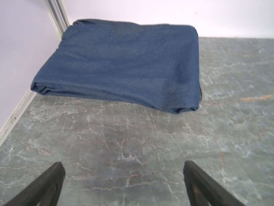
Compute the distance along the gripper's forward axis from the finger tips to the trousers at (123, 65). Give it in m.
0.201 metres

lateral/vertical alignment correction for the trousers at (123, 65)
Give it in m.
right: 0.010 metres, up: 0.035 metres

